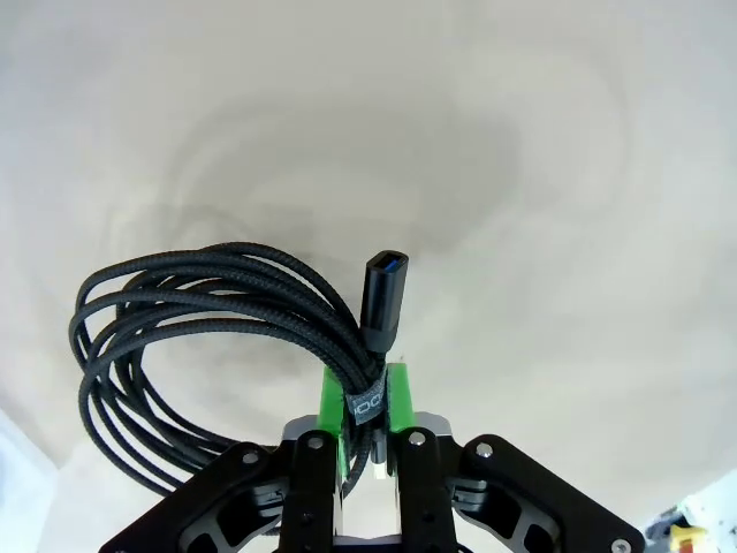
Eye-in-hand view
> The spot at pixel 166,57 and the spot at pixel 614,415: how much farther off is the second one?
9.5 cm, approximately.
